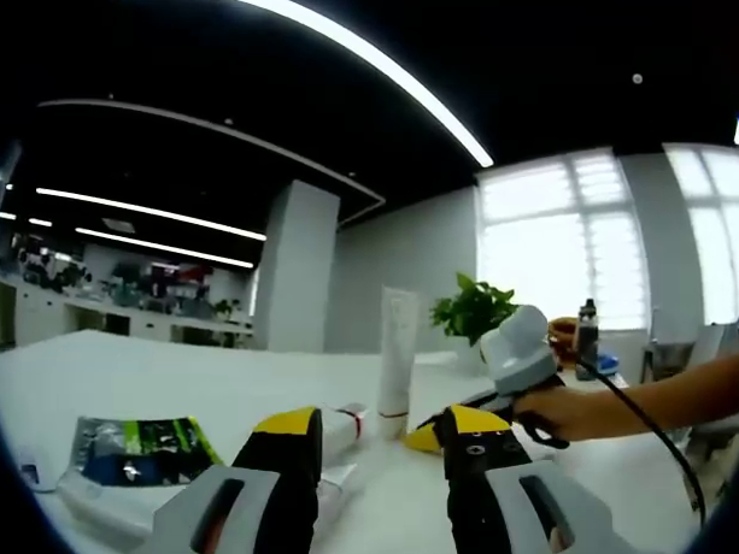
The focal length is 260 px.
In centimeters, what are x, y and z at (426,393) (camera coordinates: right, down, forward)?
(12.3, 25.3, 50.8)

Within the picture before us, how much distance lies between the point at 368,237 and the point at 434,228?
46.36 inches

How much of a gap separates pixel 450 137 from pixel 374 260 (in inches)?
76.43

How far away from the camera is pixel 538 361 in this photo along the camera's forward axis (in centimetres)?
18.4

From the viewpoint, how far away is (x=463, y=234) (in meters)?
2.61

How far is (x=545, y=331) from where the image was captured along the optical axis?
196 millimetres

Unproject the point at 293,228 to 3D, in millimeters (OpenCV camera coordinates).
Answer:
(-878, -570, 2840)

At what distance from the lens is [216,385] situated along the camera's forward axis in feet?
1.22

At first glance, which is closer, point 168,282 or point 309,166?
point 309,166

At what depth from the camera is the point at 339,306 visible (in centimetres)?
393.8

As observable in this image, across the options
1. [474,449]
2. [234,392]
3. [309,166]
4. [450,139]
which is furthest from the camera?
[309,166]

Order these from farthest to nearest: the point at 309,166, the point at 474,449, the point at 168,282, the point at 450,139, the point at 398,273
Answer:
the point at 168,282, the point at 398,273, the point at 309,166, the point at 450,139, the point at 474,449

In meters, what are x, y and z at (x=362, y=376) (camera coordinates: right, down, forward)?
(-0.021, 0.272, 0.664)

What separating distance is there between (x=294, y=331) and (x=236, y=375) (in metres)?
2.30

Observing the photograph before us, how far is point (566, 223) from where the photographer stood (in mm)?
1798

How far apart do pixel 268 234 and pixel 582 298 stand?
3.54 m

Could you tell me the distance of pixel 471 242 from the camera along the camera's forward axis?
8.215 feet

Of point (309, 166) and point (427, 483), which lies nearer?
point (427, 483)

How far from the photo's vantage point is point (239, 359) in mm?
673

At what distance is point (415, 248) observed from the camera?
10.117ft

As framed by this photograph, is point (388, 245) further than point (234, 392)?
Yes

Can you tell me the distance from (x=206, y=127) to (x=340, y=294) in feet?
9.98

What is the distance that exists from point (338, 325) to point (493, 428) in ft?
12.72
